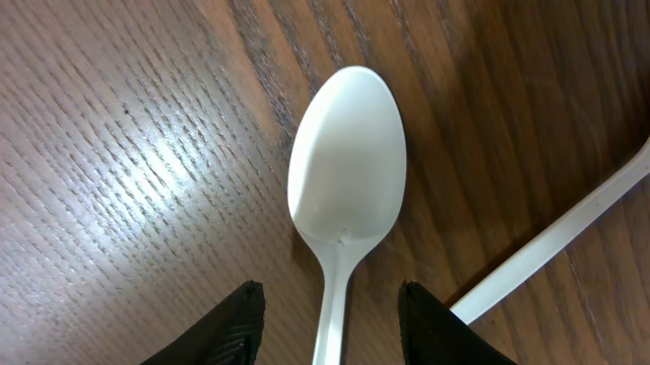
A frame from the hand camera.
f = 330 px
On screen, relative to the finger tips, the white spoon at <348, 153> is higher.
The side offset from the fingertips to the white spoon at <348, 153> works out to 8 mm to the right.
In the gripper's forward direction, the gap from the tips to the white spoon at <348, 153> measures 29 mm.
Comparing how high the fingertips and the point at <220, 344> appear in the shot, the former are higher.
